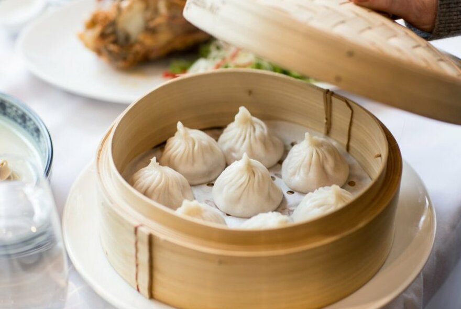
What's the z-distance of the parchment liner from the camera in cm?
67.5

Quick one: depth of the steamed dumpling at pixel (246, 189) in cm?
61.4

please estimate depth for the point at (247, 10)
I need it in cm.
54.9

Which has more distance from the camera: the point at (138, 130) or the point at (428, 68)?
point at (138, 130)

